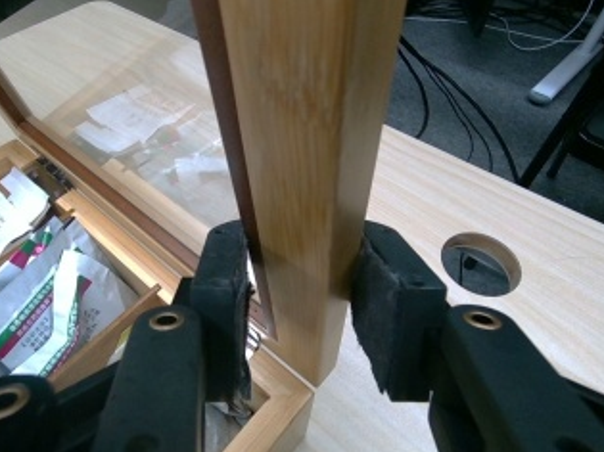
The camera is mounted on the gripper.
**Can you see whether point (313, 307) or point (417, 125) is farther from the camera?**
Looks like point (417, 125).

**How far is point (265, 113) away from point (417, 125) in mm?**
About 1400 millimeters.

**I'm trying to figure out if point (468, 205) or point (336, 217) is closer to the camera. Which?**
It's point (336, 217).

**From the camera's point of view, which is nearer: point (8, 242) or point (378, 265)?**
Point (378, 265) sits closer.

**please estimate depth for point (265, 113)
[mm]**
66 millimeters from the camera.

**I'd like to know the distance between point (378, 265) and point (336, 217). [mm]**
Around 15 millimeters.

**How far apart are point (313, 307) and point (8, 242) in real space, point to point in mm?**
They're about 180 millimeters apart.

